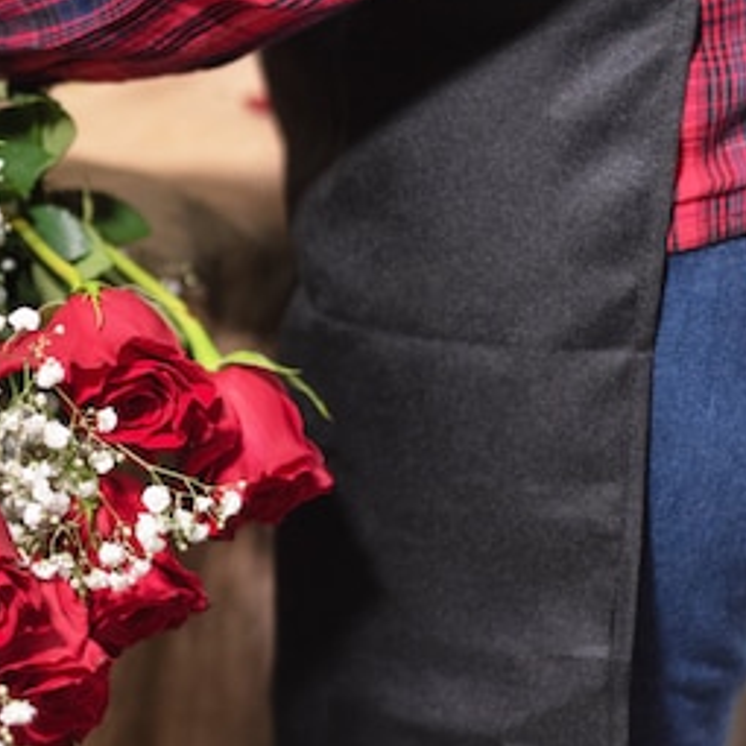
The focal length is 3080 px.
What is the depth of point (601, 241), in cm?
124.2
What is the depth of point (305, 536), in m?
1.379
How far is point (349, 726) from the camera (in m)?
1.366
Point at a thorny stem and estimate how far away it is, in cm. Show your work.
Pixel: (136, 282)
Opposite edges: (13, 220), (223, 358)
Span in pixels = sqrt((223 - 13)**2 + (358 - 220)**2) = 251 px
Physical span ~ 10.2 cm
Depth = focal length * physical span / span in pixels = 3080 * 10.2 / 251 = 125.2 cm
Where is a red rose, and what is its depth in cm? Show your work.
Pixel: (124, 373)
Opposite edges: (48, 323), (217, 431)
Span in pixels = sqrt((217 - 48)**2 + (431 - 323)**2) = 201 px
Physical span ~ 7.6 cm
Depth = focal length * physical span / span in pixels = 3080 * 7.6 / 201 = 116.5 cm
